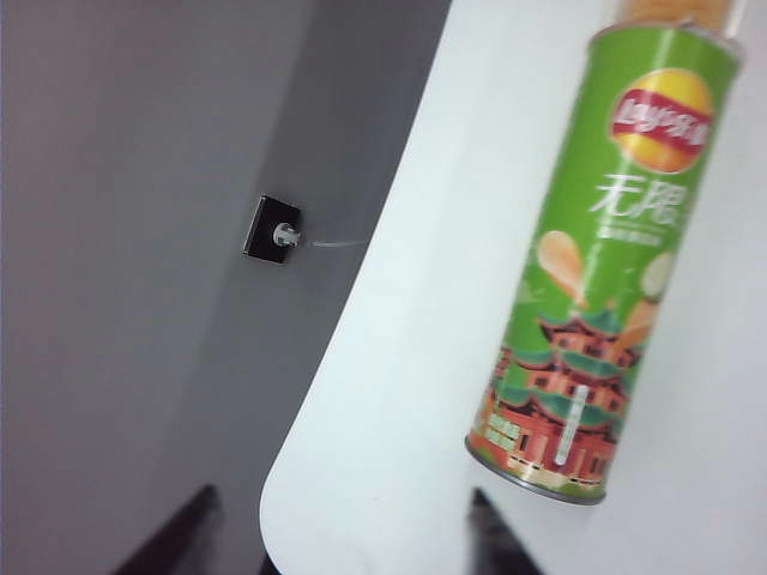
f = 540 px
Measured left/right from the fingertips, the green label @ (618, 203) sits ten centimetres right.
